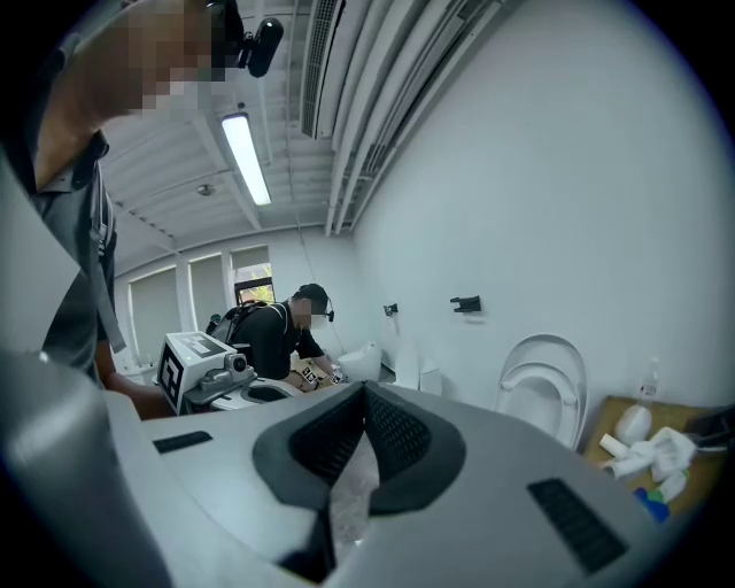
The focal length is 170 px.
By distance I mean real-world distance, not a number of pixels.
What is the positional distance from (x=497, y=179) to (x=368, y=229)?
192.1 cm

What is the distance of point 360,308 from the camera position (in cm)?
299.2

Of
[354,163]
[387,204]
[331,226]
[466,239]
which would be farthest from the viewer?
[331,226]

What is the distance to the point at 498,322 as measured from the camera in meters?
0.840

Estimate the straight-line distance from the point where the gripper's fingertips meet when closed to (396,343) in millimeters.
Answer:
2193

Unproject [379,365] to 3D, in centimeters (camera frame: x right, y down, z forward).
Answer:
(17.7, 96.3, 232.0)

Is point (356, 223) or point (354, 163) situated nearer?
point (354, 163)

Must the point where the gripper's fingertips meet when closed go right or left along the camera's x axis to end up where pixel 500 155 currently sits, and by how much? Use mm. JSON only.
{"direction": "right", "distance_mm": 681}

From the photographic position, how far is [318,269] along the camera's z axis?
9.587 ft

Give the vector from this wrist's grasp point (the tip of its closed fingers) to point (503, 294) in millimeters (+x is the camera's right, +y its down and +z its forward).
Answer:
(742, -65, 688)

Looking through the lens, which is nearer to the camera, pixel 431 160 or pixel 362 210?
pixel 431 160

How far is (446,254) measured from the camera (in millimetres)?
1161

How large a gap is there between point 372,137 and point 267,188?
3.941 feet

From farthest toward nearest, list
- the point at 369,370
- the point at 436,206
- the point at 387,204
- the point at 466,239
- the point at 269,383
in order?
1. the point at 369,370
2. the point at 387,204
3. the point at 436,206
4. the point at 466,239
5. the point at 269,383

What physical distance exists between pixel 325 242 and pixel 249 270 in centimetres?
141.7

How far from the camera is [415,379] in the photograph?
116.7 centimetres

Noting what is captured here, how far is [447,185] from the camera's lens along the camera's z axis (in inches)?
38.93

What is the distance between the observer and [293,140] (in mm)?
1293

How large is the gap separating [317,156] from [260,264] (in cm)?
196.4

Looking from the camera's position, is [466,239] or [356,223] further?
[356,223]

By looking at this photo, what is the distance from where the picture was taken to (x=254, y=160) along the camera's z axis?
1101mm

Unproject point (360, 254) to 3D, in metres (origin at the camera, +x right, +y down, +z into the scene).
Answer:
(-0.118, -0.730, 2.938)

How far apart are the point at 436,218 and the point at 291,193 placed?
2.019 m

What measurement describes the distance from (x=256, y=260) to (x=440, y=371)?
3.114 m

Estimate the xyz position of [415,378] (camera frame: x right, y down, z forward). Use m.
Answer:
(0.350, 0.592, 1.167)

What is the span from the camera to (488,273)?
2.841 feet

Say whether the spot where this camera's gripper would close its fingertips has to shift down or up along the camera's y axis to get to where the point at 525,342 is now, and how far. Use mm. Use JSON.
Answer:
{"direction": "down", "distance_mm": 123}
